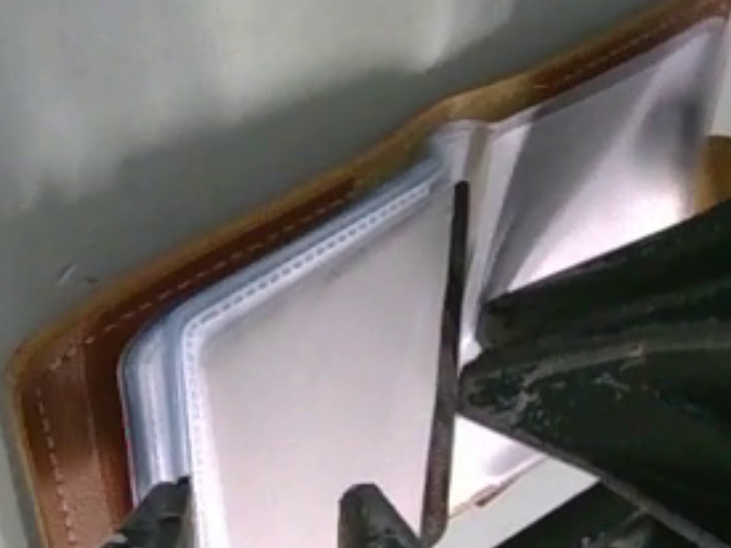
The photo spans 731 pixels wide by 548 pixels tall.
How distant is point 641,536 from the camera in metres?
0.350

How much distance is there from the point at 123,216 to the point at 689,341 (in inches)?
3.43

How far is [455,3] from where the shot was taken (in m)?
0.175

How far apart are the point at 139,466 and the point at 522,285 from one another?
87 millimetres

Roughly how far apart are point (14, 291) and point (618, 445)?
10.7 centimetres

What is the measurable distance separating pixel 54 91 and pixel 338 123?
0.163 feet

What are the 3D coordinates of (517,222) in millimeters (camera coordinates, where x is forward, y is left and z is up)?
(206, -26, 9)

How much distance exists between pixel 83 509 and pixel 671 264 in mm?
102

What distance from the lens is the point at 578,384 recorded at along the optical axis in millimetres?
191

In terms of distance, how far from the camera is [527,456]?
0.260 m

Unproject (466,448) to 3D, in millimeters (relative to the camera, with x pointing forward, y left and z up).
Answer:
(232, -20, -35)

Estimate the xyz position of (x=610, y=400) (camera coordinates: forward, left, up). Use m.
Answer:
(0.191, -0.040, -0.021)

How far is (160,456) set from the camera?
0.160 meters

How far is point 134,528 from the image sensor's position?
0.405 feet

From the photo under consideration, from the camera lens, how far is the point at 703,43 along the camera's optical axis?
0.226 meters

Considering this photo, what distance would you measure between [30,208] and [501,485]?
155 millimetres

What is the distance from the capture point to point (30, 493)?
0.153 metres

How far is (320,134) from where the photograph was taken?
16.5 cm
